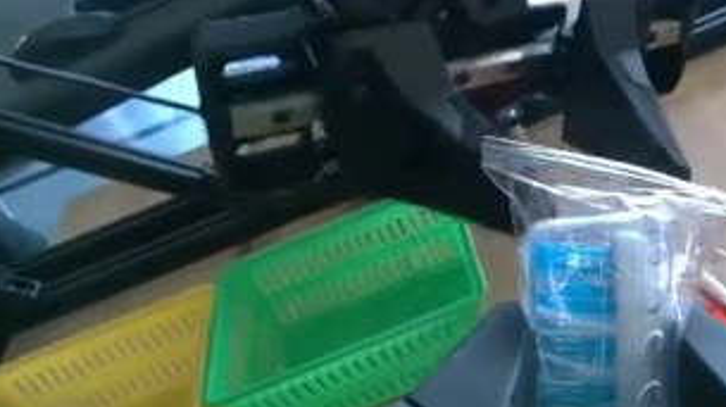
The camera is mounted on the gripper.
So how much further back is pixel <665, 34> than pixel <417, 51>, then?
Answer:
5.1 centimeters
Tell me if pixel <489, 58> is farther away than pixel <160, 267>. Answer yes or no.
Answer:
No
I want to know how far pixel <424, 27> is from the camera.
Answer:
23.0 centimeters
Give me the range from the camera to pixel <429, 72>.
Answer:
22.6 centimeters
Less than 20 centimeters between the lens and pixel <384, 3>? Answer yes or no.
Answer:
No
